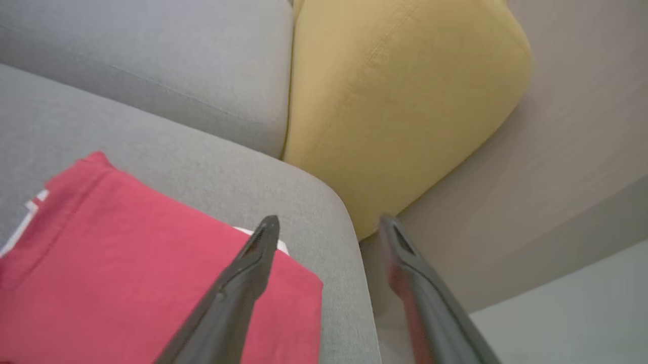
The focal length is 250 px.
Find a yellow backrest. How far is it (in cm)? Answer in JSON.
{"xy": [395, 101], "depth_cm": 37.2}
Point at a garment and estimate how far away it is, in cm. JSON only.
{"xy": [126, 267], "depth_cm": 13.2}
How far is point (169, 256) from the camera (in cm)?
14.6
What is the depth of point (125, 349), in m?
0.115
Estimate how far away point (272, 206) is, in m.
0.303
